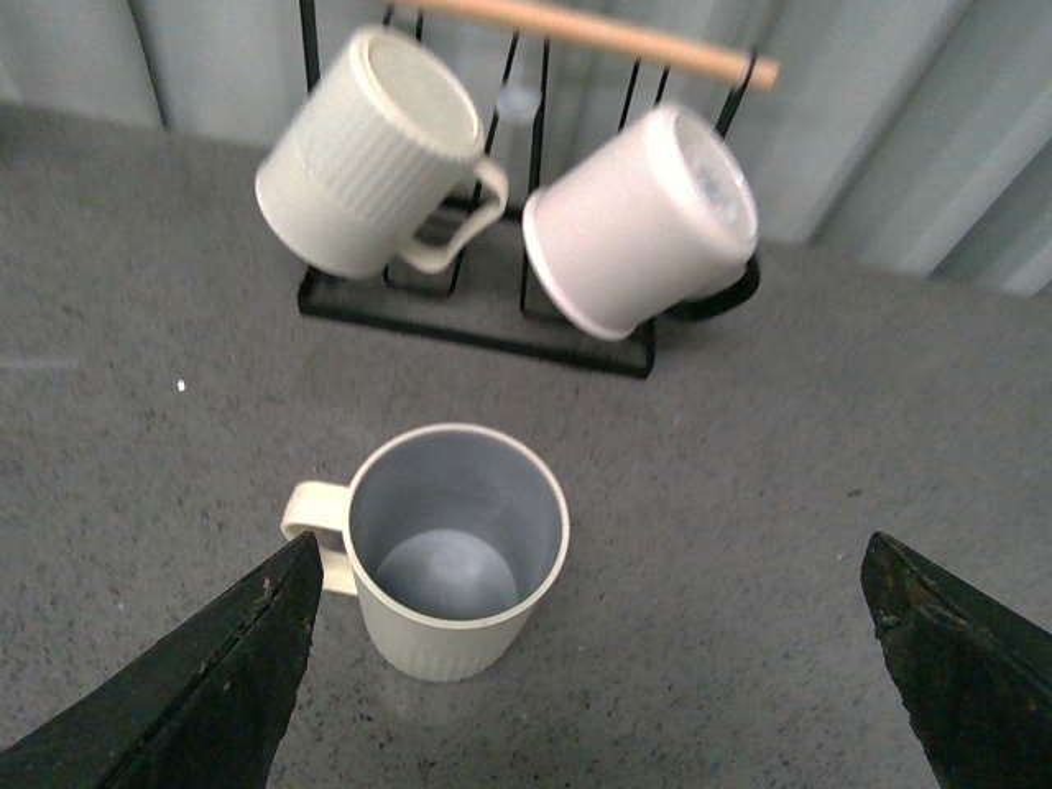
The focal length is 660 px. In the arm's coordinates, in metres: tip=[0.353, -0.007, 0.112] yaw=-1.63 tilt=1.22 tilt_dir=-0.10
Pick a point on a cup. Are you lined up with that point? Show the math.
Cup: at (385, 135)
Where the gripper would land if it went straight down: below the picture
Offset right in the picture ~ -0.064 m
Offset up in the picture ~ 0.222 m
Picture right, in the arm's axes = (cos(yaw), sin(yaw)) = (cos(-1.63), sin(-1.63)) = (-0.059, -0.998)
Picture up, in the arm's axes = (-sin(yaw), cos(yaw)) = (0.998, -0.059)
Move = offset right * picture right + offset up * picture up = -0.064 * (-0.059, -0.998) + 0.222 * (0.998, -0.059) = (0.225, 0.051) m
Goal = tip + move = (0.353, -0.007) + (0.225, 0.051) = (0.578, 0.044) m
Length of the move = sqrt(0.225**2 + 0.051**2) = 0.231 m
Lined up (within 0.02 m)? 0.231 >= 0.02, so no
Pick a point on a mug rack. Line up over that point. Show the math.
Mug rack: at (439, 308)
Where the gripper would land if it went straight down: below the picture
Offset right in the picture ~ -0.041 m
Offset up in the picture ~ 0.269 m
Picture right, in the arm's axes = (cos(yaw), sin(yaw)) = (cos(-1.63), sin(-1.63)) = (-0.059, -0.998)
Picture up, in the arm's axes = (-sin(yaw), cos(yaw)) = (0.998, -0.059)
Move = offset right * picture right + offset up * picture up = -0.041 * (-0.059, -0.998) + 0.269 * (0.998, -0.059) = (0.271, 0.025) m
Goal = tip + move = (0.353, -0.007) + (0.271, 0.025) = (0.624, 0.018) m
Length of the move = sqrt(0.271**2 + 0.025**2) = 0.272 m
Lined up before the move (within 0.02 m)? 0.272 >= 0.02, so no
